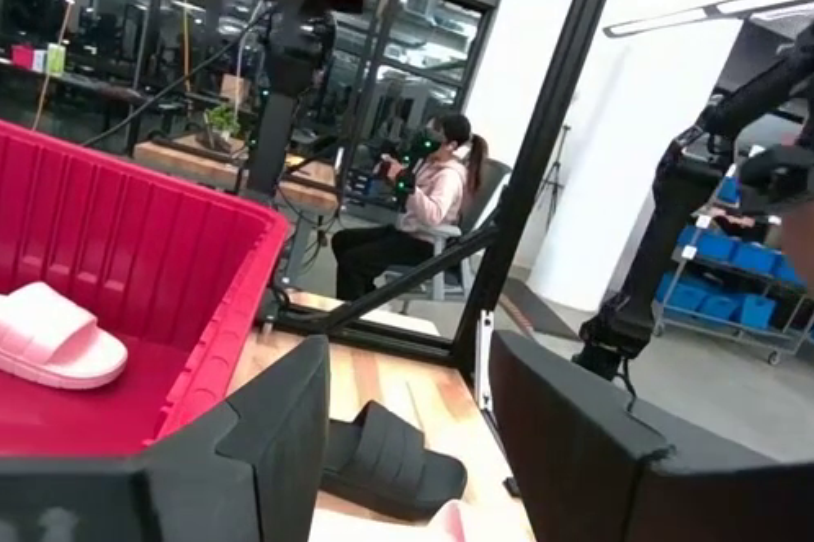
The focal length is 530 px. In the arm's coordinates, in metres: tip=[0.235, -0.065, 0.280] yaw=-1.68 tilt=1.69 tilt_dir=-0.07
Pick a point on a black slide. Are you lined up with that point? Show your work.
Black slide: pixel (389, 475)
Spot straight below the gripper: below the picture
Offset right in the picture ≈ 0.086 m
Offset up in the picture ≈ 0.330 m
Picture right, in the arm's axes = (cos(yaw), sin(yaw)) = (cos(-1.68), sin(-1.68)) = (-0.109, -0.994)
Picture up, in the arm's axes = (-sin(yaw), cos(yaw)) = (0.994, -0.109)
Move = offset right × picture right + offset up × picture up = 0.086 × (-0.109, -0.994) + 0.330 × (0.994, -0.109) = (0.319, -0.121) m
New position = tip + move = (0.235, -0.065) + (0.319, -0.121) = (0.554, -0.186) m
Length of the move = √(0.319² + (-0.121)²) = 0.341 m
Lined up (within 0.02 m)? 0.341 ≥ 0.02, so no
